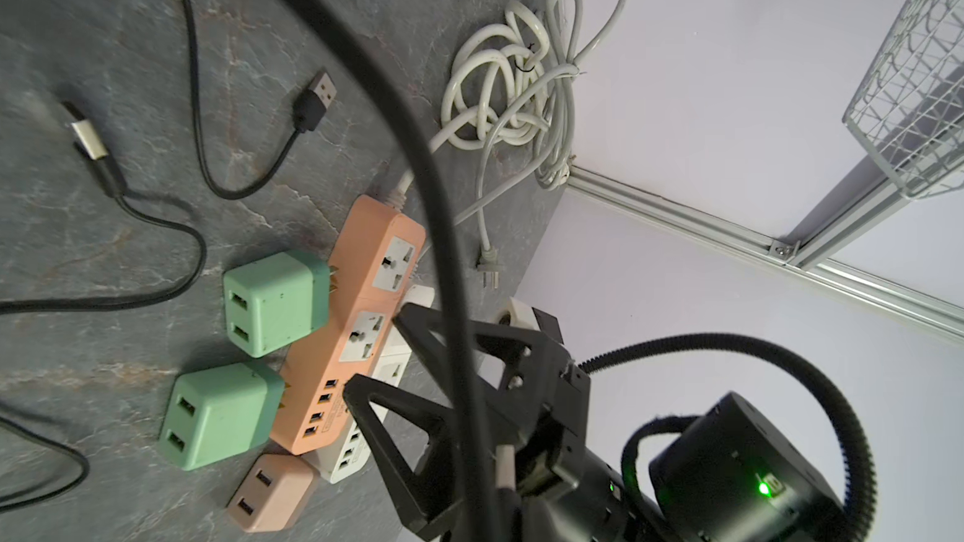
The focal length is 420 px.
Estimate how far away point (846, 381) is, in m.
0.649
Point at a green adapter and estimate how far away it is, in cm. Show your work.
Location: (274, 290)
Edges: (263, 259), (292, 341)
Span in the image = √((292 − 263)² + (341 − 259)²) = 87 px
Actual span ≈ 4.4 cm
Depth = focal length × actual span ÷ span in the image = 420 × 4.4 ÷ 87 = 21.2 cm
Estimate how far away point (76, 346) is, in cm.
16.1
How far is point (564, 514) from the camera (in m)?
0.182
